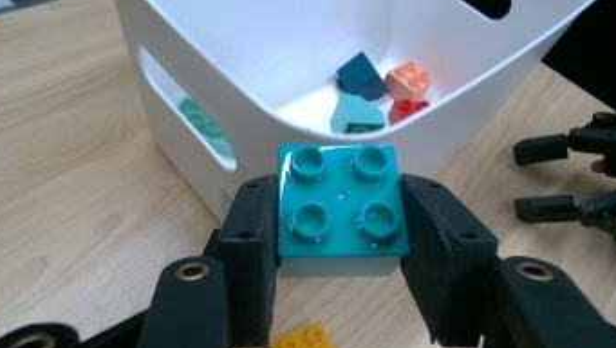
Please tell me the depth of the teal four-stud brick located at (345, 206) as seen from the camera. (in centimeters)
About 10.0cm.
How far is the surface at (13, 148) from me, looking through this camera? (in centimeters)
About 26.9cm.
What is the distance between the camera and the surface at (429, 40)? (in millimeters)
About 358mm.
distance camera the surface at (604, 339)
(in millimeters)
About 52mm.
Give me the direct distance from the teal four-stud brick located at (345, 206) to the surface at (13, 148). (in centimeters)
About 27.5cm.
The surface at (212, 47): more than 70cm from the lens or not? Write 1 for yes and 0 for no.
0
